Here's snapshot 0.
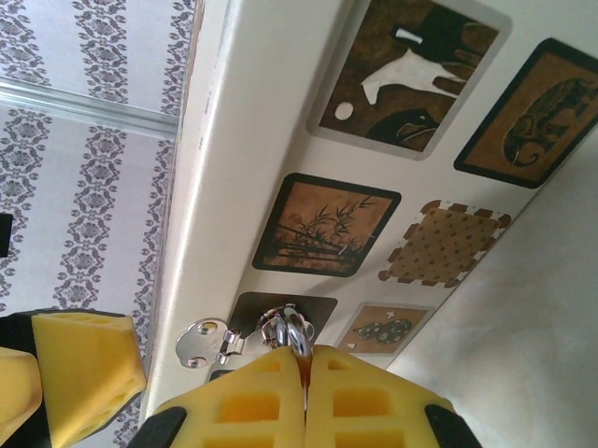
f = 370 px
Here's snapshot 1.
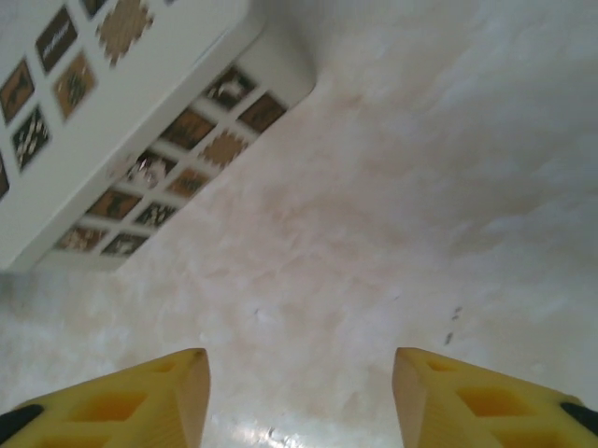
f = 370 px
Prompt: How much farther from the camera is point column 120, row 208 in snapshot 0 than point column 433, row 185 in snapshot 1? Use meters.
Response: 0.520

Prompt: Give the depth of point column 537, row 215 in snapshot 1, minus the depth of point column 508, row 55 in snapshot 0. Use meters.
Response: 0.119

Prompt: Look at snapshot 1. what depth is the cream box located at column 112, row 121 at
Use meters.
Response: 0.209

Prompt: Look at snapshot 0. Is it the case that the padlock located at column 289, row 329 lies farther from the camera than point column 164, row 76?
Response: no

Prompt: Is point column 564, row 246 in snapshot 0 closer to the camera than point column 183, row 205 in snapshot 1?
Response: yes

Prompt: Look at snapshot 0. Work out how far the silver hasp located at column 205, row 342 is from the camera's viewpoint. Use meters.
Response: 0.094

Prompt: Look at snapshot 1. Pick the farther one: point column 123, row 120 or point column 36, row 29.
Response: point column 36, row 29

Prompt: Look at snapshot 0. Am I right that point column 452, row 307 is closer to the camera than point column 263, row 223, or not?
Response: no

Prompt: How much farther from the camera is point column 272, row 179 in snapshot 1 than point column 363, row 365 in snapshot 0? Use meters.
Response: 0.176

